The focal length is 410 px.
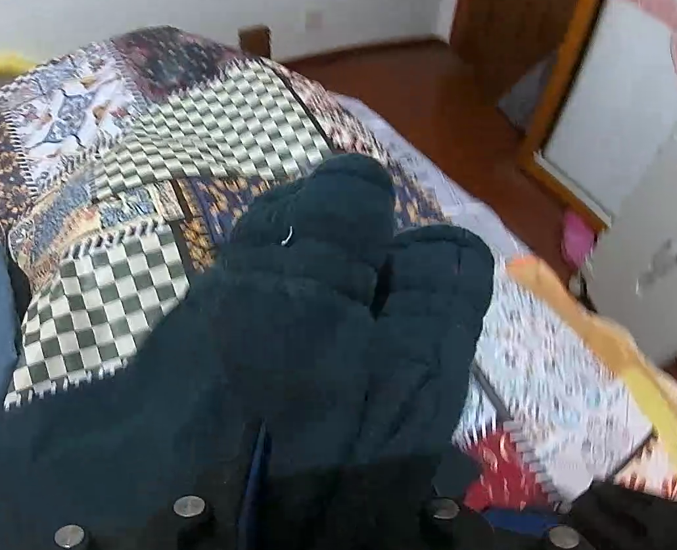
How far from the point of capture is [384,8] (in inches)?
67.38

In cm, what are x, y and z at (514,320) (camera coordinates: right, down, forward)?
(15.3, 3.5, 32.5)

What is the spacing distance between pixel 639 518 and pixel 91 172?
1.733 ft

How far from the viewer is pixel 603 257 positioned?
914mm

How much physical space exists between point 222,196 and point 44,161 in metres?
0.342

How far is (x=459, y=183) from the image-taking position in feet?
4.195

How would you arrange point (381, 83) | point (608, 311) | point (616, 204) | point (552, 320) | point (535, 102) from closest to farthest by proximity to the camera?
point (552, 320) < point (608, 311) < point (616, 204) < point (535, 102) < point (381, 83)

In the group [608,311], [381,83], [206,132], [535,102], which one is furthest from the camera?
[381,83]

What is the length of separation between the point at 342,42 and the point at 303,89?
153.1cm

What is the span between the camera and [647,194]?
2.362ft

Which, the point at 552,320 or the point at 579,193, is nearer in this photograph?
the point at 552,320

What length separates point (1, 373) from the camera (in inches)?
8.73

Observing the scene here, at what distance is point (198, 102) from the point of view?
47.8 cm

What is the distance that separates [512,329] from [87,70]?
2.256 ft

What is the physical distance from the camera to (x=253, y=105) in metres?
0.471

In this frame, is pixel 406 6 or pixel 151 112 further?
pixel 406 6

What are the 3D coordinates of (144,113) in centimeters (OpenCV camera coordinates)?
(-25.2, -22.4, 46.5)

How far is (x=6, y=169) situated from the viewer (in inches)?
17.06

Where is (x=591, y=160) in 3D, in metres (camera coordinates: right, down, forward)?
(0.829, -0.404, 1.111)

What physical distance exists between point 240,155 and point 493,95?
172.4cm

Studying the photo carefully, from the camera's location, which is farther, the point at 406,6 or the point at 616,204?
the point at 406,6

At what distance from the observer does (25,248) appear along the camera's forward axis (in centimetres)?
39.9

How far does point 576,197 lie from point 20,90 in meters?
1.516
